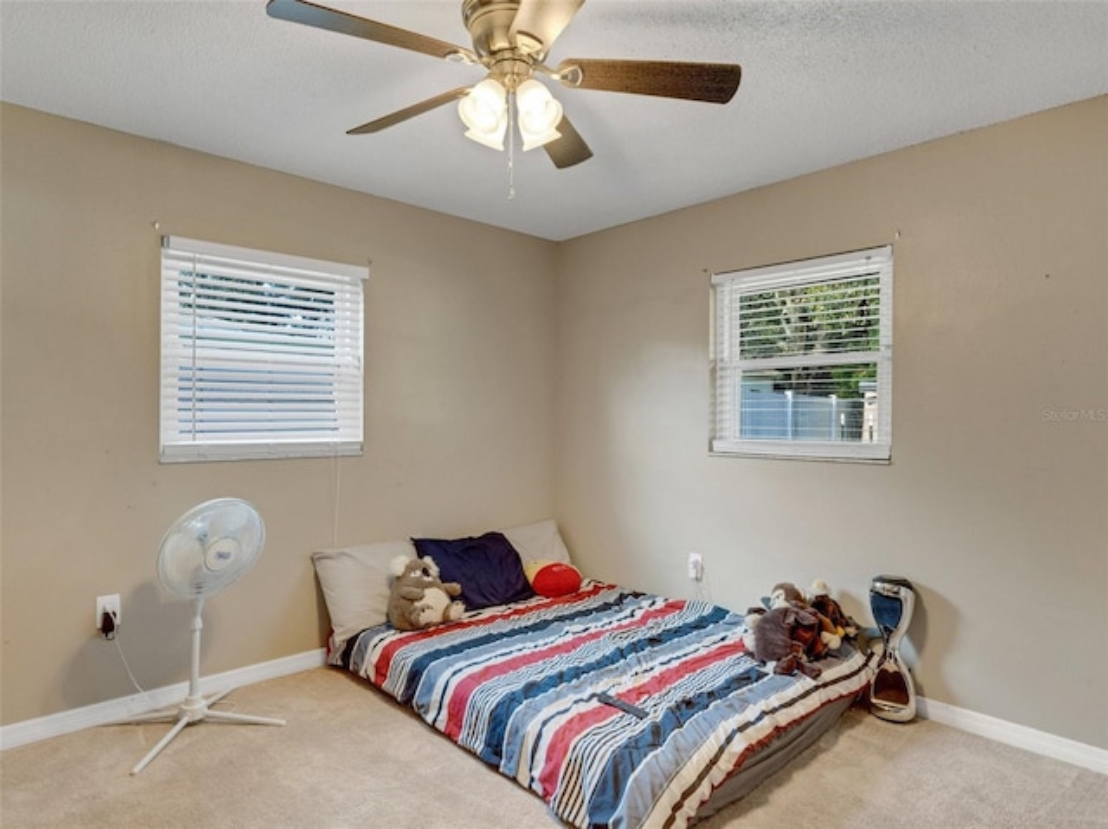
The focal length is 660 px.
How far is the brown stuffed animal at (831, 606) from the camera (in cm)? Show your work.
Edges: (812, 584), (854, 640)
True size ~ 29.9 cm
Size in pixels = sqrt((854 - 812)**2 + (640 - 584)**2) = 70 px
Distance = focal length * true size / size in pixels = 660 * 29.9 / 70 = 281.9 cm
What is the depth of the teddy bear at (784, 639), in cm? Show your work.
Edges: (786, 606), (786, 675)
True size ~ 27.6 cm
Size in pixels = 675 - 606 = 69 px
Distance = focal length * true size / size in pixels = 660 * 27.6 / 69 = 264.0 cm
